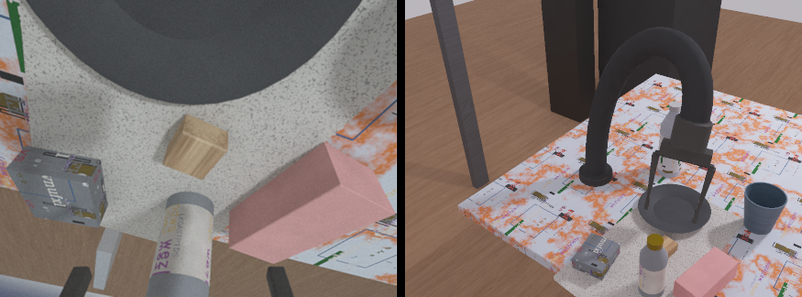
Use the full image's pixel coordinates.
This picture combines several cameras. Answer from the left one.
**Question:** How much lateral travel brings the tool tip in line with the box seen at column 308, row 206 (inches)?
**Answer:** 3.6 inches right, approximately.

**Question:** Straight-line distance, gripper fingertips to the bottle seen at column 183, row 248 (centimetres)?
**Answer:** The fingertips are 8.9 centimetres from the bottle seen at column 183, row 248.

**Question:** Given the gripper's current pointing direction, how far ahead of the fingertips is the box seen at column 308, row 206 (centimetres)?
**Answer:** I'd say 5.7 centimetres.

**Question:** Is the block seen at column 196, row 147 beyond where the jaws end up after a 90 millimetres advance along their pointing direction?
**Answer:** No

